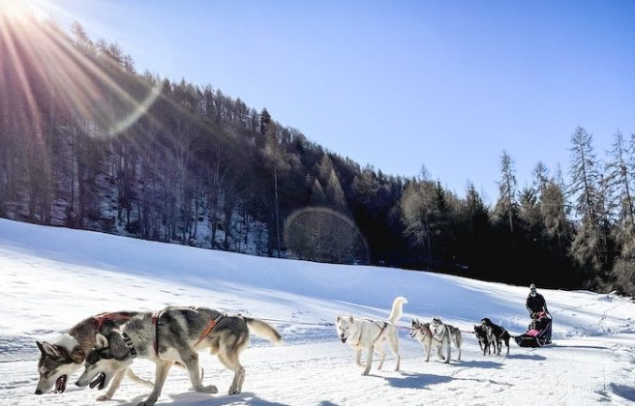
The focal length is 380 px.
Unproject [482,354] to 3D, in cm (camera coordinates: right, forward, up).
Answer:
(478, 991, -438)

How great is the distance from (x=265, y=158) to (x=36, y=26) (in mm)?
23069

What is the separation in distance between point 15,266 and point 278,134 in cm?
4919

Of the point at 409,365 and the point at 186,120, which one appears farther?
the point at 186,120

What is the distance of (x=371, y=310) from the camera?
15.8 metres

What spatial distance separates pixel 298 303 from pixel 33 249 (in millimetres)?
10060

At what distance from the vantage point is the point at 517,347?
11.7 m

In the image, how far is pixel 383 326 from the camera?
6.73 meters

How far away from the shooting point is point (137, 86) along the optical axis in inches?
1843

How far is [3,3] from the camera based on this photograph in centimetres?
3798

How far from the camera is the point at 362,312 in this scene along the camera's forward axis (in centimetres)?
1485

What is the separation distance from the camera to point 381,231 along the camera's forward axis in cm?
5570

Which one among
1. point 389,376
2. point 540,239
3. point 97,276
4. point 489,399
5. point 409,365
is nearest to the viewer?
point 489,399

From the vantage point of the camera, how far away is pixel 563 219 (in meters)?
40.6

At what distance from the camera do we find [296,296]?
16.4 m

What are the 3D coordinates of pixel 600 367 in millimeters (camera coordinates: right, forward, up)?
(6112, 6971, -3562)

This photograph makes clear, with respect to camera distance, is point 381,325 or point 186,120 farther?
point 186,120

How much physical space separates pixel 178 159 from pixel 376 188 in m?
27.9

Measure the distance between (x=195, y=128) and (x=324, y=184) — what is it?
17.3 meters

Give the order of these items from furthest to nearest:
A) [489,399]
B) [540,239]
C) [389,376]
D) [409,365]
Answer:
[540,239] → [409,365] → [389,376] → [489,399]

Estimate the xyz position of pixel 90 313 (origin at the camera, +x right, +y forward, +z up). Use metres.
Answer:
(-4.94, 9.34, -2.56)

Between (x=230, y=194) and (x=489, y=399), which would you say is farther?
(x=230, y=194)

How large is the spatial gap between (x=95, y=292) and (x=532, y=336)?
13.2 m
